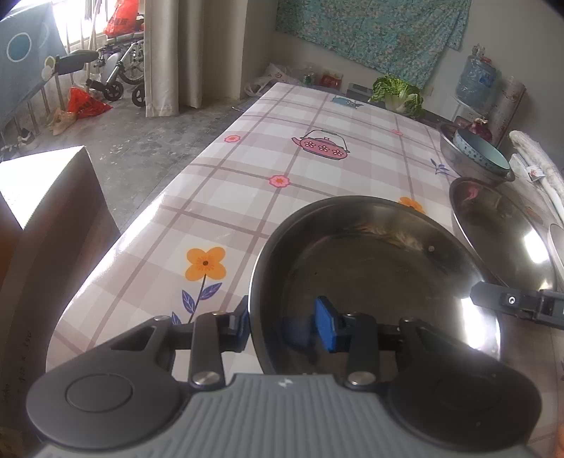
The z-distance from the camera to the point at (169, 293) is 17 cm.
From the look of it, the point at (116, 88) is 146 cm from the camera.
The point at (152, 191) lies at roughly 93 cm from the camera.
The range from the camera to the point at (75, 137) is 116 cm.
The distance from the camera to the point at (377, 24) is 135 cm.
From the lens, the point at (211, 212) is about 23 cm away.
